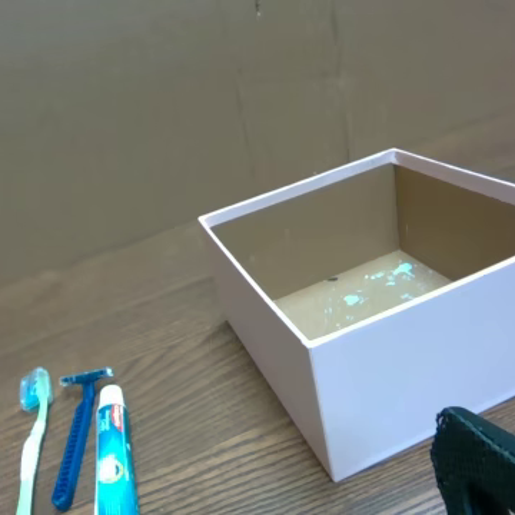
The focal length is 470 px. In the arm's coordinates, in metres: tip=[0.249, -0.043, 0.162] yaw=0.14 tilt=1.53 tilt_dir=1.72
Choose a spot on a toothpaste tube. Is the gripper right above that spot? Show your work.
Toothpaste tube: pixel (115, 487)
Where the gripper would land: below the picture
Error right in the picture ≈ -0.095 m
Error up in the picture ≈ 0.108 m
Picture right, in the arm's axes = (cos(yaw), sin(yaw)) = (cos(0.14), sin(0.14)) = (0.990, 0.140)
Picture up, in the arm's axes = (-sin(yaw), cos(yaw)) = (-0.140, 0.990)
Move = error right × picture right + error up × picture up = -0.095 × (0.990, 0.140) + 0.108 × (-0.140, 0.990) = (-0.109, 0.094) m
Target = tip + move = (0.249, -0.043) + (-0.109, 0.094) = (0.140, 0.051) m
Length of the move = √((-0.109)² + 0.094²) = 0.144 m
Lined up (within 0.02 m)? 0.144 ≥ 0.02, so no
